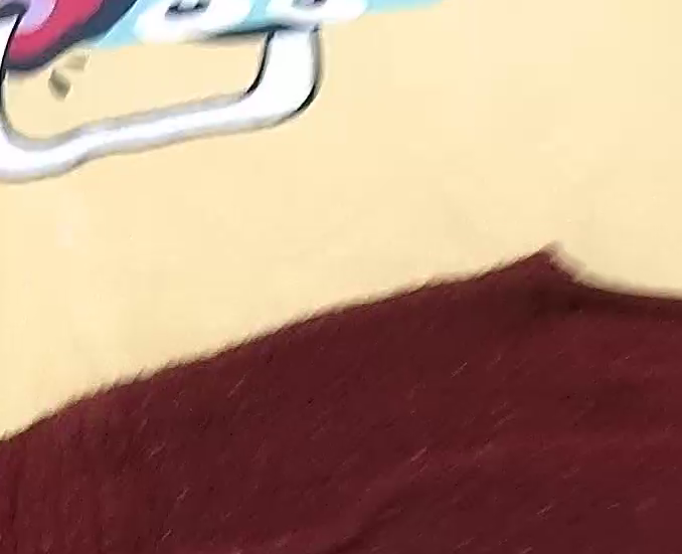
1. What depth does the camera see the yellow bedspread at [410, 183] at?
10.9 in, roughly.
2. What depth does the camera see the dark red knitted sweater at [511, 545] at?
6.6 in, roughly.
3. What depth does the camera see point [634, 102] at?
13.1 in, roughly.
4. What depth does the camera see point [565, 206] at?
10.5 in, roughly.
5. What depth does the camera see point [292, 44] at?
14.6 in, roughly.
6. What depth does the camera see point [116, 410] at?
7.6 in, roughly.
